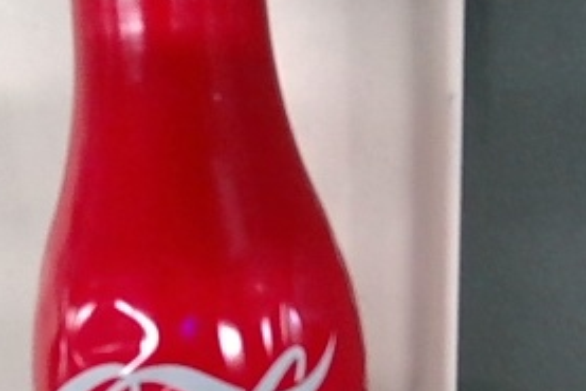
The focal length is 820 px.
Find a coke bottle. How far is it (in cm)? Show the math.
Location: (197, 332)
Edges: (40, 282), (346, 273)
Apparent span = √((346 - 40)² + (282 - 273)²) = 306 px
True span ≈ 4.0 cm
Depth = focal length × true span / apparent span = 820 × 4.0 / 306 = 10.7 cm
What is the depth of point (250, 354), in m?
0.099
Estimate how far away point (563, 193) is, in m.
0.181
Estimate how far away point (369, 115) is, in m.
0.182
